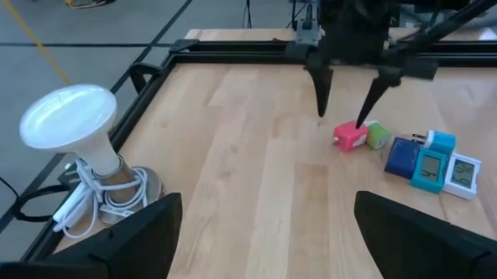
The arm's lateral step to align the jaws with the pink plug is 15 cm to the right.
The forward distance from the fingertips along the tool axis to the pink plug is 29 cm.
